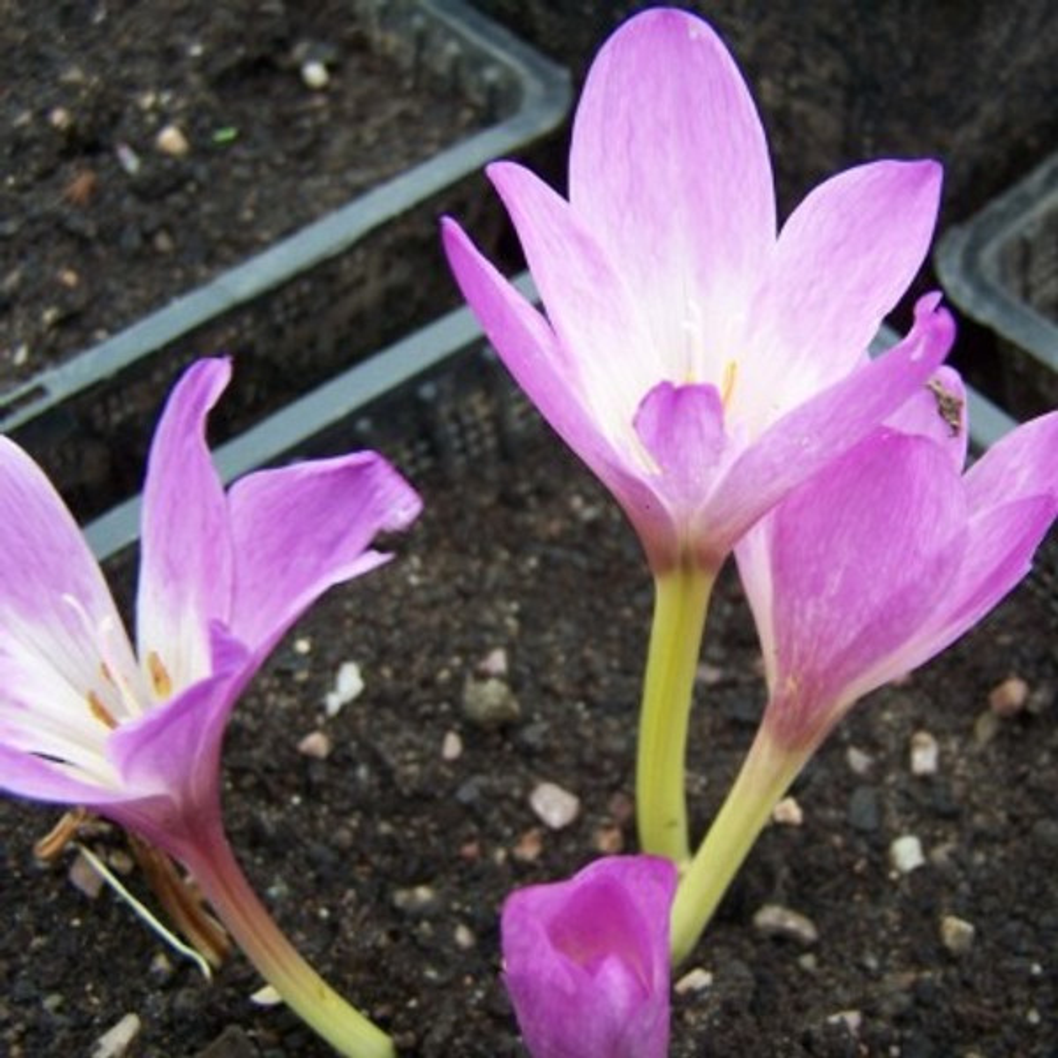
Report the depth value at the pink flower at (891,559). Measure in cm. Roughly is fine. Leave out the unit.
41
So how far away from us is the pink flower with white throat at (704,295) in this picture in cm? Roughly is fine. Leave out the unit.
43
Depth reading at the pink flower petal at (672,171) in cm? Roughly is fine. Leave out the unit.
42
What depth would a depth sensor at the camera report for the drooping pink petal at (551,381) in cm? Roughly is fine. Leave out the unit.
40
